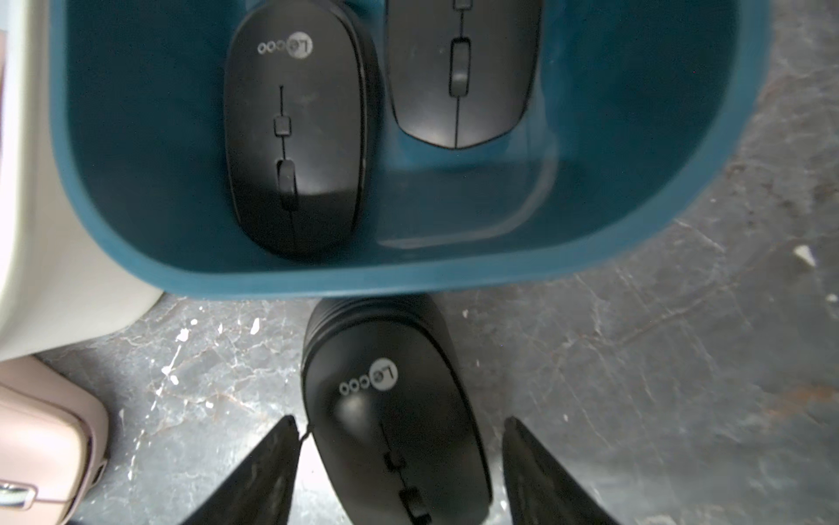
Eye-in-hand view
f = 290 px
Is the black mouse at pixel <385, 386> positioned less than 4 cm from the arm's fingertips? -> yep
